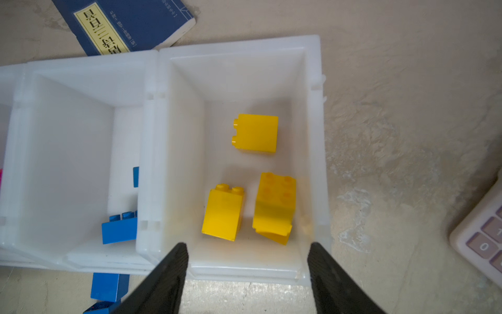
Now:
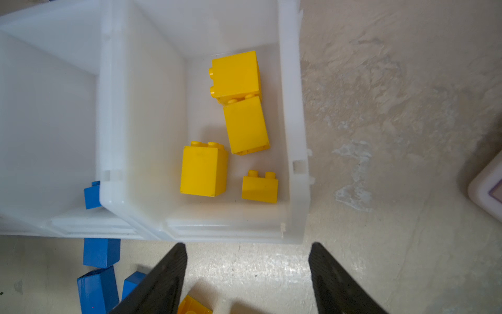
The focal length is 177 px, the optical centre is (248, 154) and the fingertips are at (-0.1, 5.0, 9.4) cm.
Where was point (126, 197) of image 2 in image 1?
[162, 245]
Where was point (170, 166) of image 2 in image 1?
[193, 207]
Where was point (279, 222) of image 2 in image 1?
[293, 264]
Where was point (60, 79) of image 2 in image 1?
[84, 114]
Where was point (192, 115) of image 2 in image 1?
[211, 156]
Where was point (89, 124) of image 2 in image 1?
[106, 156]
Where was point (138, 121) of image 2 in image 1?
[174, 173]
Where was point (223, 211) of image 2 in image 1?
[239, 252]
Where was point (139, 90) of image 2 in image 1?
[175, 144]
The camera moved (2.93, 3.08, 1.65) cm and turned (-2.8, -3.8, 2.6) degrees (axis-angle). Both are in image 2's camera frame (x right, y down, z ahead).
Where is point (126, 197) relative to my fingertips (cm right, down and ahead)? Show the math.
Same point in image 1: (162, 245)
Lens distortion: small
Corrected for the turn = (162, 245) rotated by (2.8, 3.8, -2.6) degrees = (182, 235)
Shift in x = 182 − 126 = 56 px
Pixels from centre = 182 − 248 = -66 px
Depth = (focal length × move right − pixels from centre × move ahead) ÷ shift = (177 × 2.93 − (-66) × 1.65) ÷ 56 = (518.61 − (-108.9)) ÷ 56 = 627.51 ÷ 56 = 11.2 cm
Right of the camera = (x − centre x) × depth ÷ focal length = (126 − 248) × 11.2 ÷ 177 = -7.7 cm
Down from the camera = (y − centre y) × depth ÷ focal length = (197 − 154) × 11.2 ÷ 177 = 2.7 cm
From the fingertips = (right, down, depth) − fingertips = (-7.7, 2.7, 11.2) − (-0.1, 5.0, 9.4) = (-7.6, -2.3, 1.8) cm
Between the fingers? no
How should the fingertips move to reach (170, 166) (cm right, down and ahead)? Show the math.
Same point in image 1: (193, 207)
Lens distortion: small
Corrected for the turn = (193, 207) rotated by (2.8, 3.8, -2.6) degrees = (208, 199)
Shift in x = 208 − 170 = 38 px
Pixels from centre = 208 − 248 = -40 px
Depth = (focal length × move right − pixels from centre × move ahead) ÷ shift = (177 × 2.93 − (-40) × 1.65) ÷ 38 = (518.61 − (-66)) ÷ 38 = 584.61 ÷ 38 = 15.4 cm
Right of the camera = (x − centre x) × depth ÷ focal length = (170 − 248) × 15.4 ÷ 177 = -6.8 cm
Down from the camera = (y − centre y) × depth ÷ focal length = (166 − 154) × 15.4 ÷ 177 = 1.0 cm
From the fingertips = (right, down, depth) − fingertips = (-6.8, 1.0, 15.4) − (-0.1, 5.0, 9.4) = (-6.7, -4.0, 6.0) cm
Between the fingers? no
